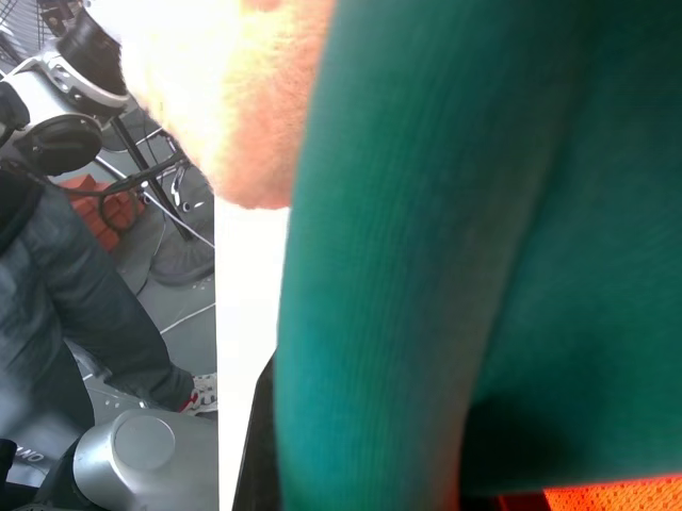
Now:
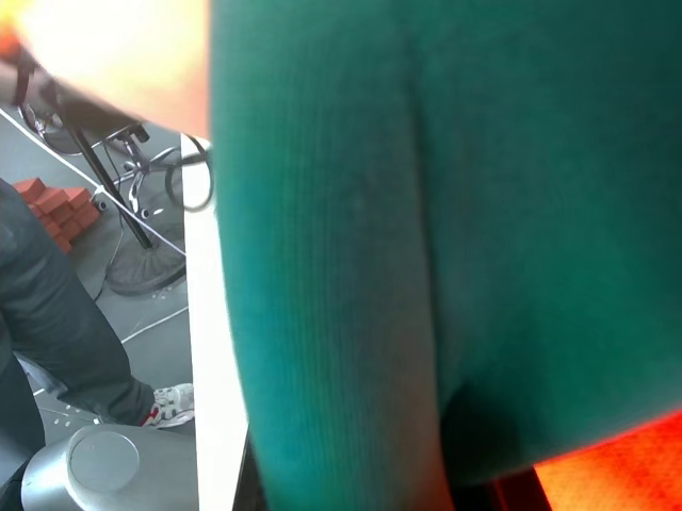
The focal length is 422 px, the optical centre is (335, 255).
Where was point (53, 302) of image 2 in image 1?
[99, 293]
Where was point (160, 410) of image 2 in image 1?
[199, 395]
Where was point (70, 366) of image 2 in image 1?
[115, 353]
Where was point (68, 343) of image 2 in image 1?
[113, 331]
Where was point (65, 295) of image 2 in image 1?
[109, 286]
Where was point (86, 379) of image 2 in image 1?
[130, 365]
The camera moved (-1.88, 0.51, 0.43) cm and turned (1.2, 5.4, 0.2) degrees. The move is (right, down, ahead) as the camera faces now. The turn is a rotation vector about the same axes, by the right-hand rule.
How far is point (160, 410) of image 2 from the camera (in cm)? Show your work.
In image 1: (199, 395)
Lens distortion: small
Corrected for the turn = (199, 395) rotated by (-1.2, -5.4, -0.2) degrees = (153, 411)
Parallax in x = 153 - 160 = -7 px, too small to triangulate
Depth ≈ 103.6 cm
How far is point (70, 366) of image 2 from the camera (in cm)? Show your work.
In image 1: (115, 353)
Lens distortion: small
Corrected for the turn = (115, 353) rotated by (-1.2, -5.4, -0.2) degrees = (61, 369)
Parallax in x = 61 - 70 = -9 px, too small to triangulate
Depth ≈ 80.9 cm
